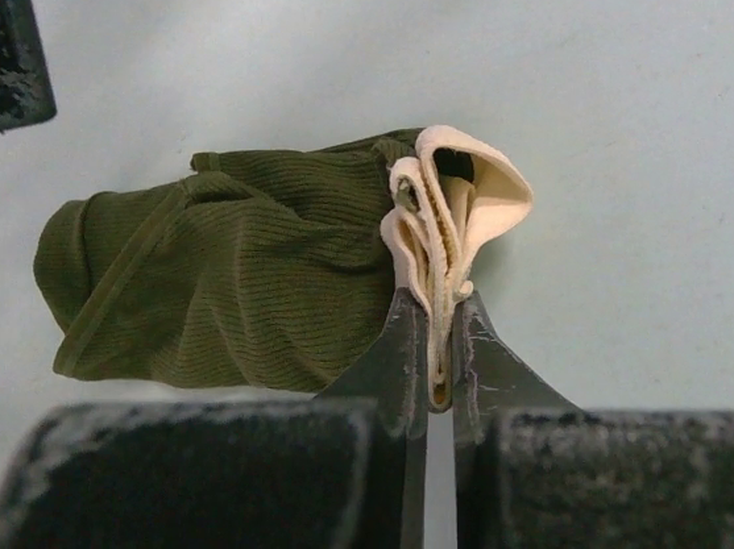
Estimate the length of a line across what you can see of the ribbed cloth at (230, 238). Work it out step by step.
True span ~ 8.2 cm
Opposite edges: (221, 155), (248, 384)
Span in pixels = sqrt((248 - 221)**2 + (384 - 155)**2) = 231 px
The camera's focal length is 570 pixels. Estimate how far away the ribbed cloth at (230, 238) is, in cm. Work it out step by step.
Depth = focal length * true span / span in pixels = 570 * 8.2 / 231 = 20.2 cm
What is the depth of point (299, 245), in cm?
17.3
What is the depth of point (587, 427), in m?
0.034
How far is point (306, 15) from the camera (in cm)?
22.8
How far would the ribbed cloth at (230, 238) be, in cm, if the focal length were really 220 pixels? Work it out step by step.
Depth = focal length * true span / span in pixels = 220 * 8.2 / 231 = 7.8 cm
